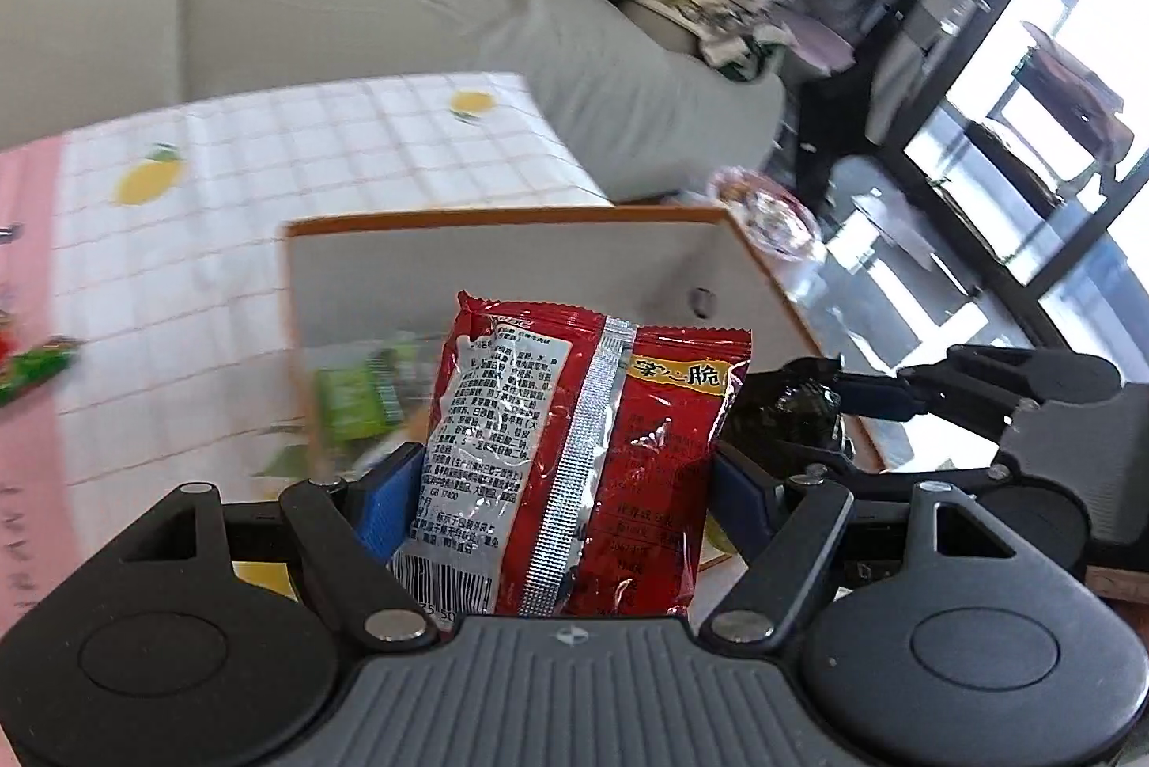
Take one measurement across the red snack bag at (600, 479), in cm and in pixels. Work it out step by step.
True span ≈ 6.5 cm
Opposite edges: (428, 438), (705, 505)
Span in the image = sqrt((705 - 428)^2 + (505 - 438)^2) = 285 px
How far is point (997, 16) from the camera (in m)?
1.471
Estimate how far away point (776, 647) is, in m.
0.056
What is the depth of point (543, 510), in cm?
12.0
